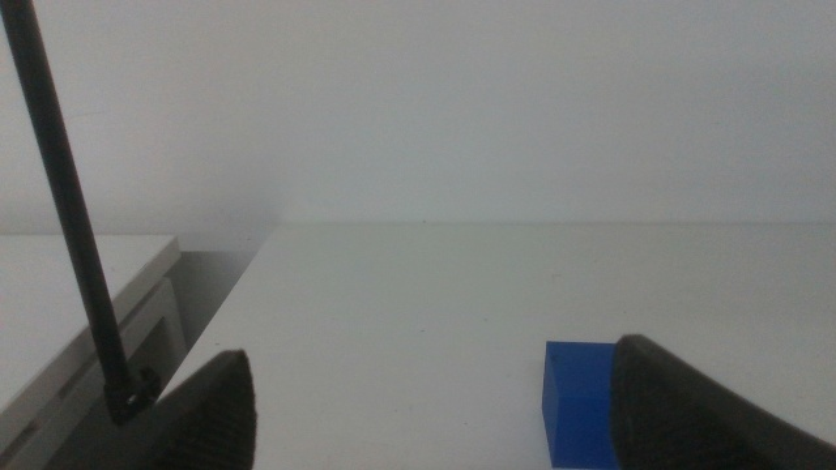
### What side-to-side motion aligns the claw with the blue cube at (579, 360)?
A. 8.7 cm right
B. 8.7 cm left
A.

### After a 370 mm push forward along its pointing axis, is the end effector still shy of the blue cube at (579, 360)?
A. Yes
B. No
B.

